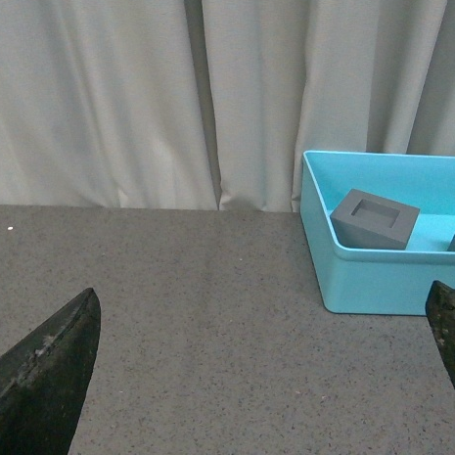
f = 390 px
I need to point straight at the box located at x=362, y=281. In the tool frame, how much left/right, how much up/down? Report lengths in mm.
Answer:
140 mm to the right and 192 mm down
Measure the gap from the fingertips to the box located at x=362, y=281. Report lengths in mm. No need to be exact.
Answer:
347 mm
